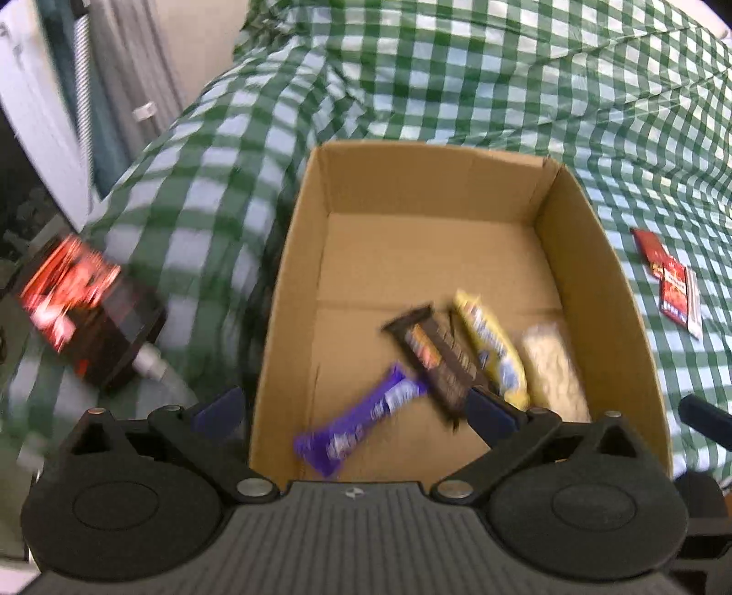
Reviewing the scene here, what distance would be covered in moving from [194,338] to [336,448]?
5.14 inches

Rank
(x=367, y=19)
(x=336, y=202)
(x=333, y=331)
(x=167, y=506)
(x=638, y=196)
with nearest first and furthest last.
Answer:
(x=167, y=506) → (x=333, y=331) → (x=336, y=202) → (x=367, y=19) → (x=638, y=196)

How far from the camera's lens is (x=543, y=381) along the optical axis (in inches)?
9.95

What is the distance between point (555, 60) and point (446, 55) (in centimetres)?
20.3

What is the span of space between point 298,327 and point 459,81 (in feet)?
1.666

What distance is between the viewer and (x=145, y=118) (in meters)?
0.526

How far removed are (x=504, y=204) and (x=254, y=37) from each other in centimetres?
58.7

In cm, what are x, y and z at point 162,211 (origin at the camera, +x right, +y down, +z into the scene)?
(-15.4, -7.5, 23.1)

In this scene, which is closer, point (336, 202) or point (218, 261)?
point (218, 261)

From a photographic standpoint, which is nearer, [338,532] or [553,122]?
[338,532]

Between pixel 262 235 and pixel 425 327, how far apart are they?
16.5 cm

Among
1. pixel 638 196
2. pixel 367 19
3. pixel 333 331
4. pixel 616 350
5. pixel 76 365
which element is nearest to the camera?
pixel 76 365

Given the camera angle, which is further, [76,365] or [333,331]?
[333,331]

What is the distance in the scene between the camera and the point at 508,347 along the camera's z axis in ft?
0.889

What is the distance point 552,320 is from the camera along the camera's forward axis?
0.314m

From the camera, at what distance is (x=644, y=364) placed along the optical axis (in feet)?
0.609

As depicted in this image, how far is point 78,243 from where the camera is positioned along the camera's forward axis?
0.199 m

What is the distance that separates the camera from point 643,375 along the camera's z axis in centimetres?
18.4

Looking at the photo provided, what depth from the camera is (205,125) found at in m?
0.299

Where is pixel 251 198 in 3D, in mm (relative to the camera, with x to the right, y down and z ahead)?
(-93, -95, 281)

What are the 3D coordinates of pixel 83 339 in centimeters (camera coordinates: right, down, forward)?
(-17.0, 2.1, 16.1)

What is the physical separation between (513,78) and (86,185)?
31.71 inches

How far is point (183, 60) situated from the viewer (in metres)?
0.643
